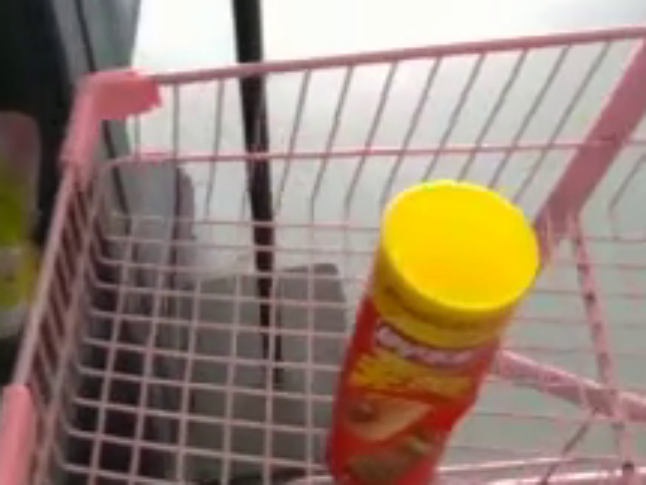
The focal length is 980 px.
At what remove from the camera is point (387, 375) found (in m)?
0.46

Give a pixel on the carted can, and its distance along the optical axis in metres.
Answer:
(426, 336), 0.419 metres

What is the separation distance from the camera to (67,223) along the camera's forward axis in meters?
0.52

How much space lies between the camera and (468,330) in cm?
41.0

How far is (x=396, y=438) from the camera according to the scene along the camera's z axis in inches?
19.51

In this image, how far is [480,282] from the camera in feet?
1.32
